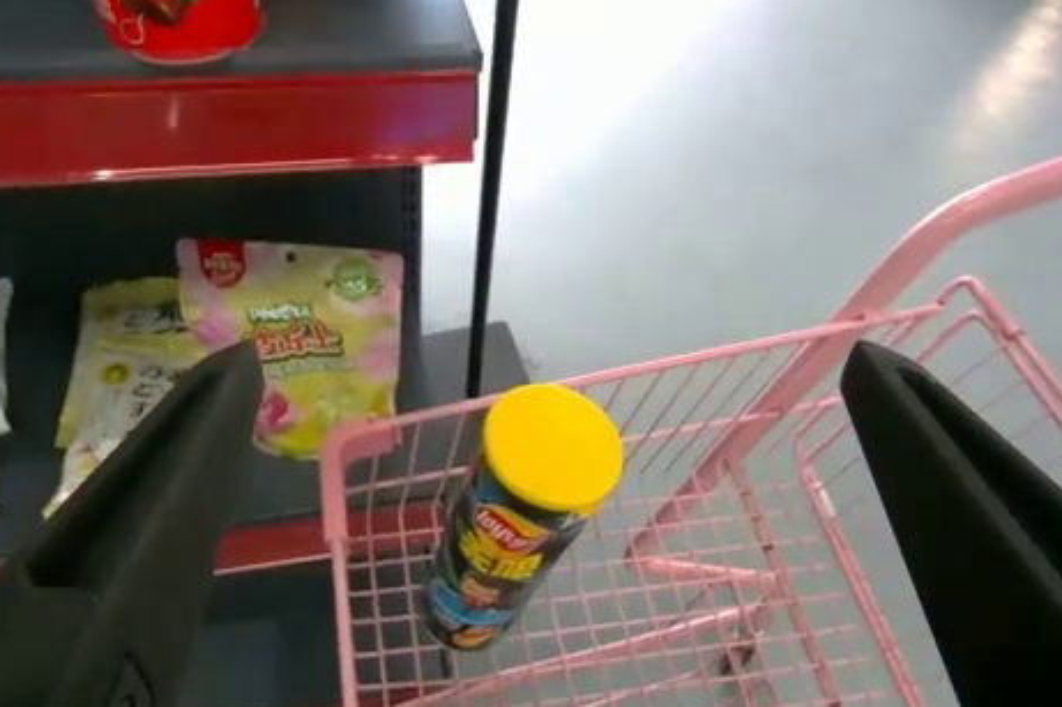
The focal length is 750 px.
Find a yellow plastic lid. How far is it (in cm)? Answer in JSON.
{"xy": [551, 438], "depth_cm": 34.7}
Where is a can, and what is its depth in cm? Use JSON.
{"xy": [542, 482], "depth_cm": 33.7}
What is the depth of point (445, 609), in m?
0.47
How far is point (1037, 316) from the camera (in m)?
1.60
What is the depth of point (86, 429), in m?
0.65
